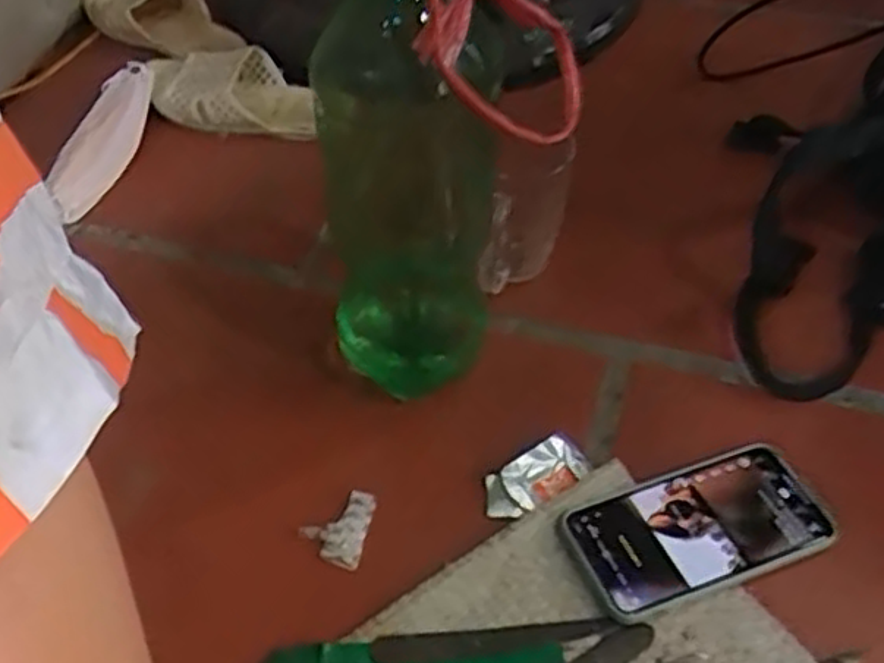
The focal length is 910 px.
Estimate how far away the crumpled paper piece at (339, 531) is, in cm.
59.0
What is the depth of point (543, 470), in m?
0.592
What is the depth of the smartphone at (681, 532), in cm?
57.1
